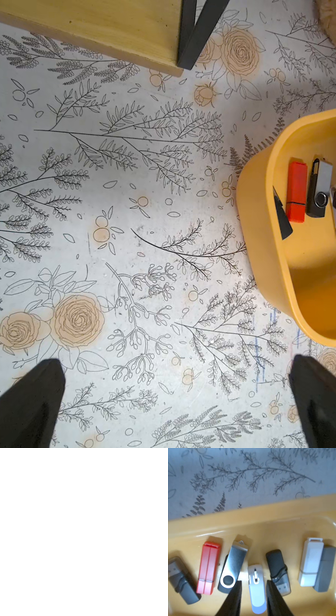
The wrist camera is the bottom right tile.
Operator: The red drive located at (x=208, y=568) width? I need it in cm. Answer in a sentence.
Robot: The width of the red drive located at (x=208, y=568) is 1.7 cm.
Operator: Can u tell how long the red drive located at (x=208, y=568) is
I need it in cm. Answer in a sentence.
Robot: The physical length of the red drive located at (x=208, y=568) comes to roughly 5.7 cm.
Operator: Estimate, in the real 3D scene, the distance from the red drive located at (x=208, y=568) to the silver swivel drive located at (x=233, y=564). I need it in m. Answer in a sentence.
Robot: The vector from the red drive located at (x=208, y=568) to the silver swivel drive located at (x=233, y=564) has a length of 0.027 m.
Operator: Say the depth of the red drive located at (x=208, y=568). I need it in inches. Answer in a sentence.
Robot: Relative to the camera, the red drive located at (x=208, y=568) sits at a depth of 3.9 in.
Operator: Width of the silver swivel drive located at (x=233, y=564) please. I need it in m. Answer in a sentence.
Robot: For the silver swivel drive located at (x=233, y=564), the width is 0.018 m.
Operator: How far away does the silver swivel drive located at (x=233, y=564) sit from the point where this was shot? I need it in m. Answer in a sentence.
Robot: The silver swivel drive located at (x=233, y=564) lies at roughly 0.097 m from the camera.
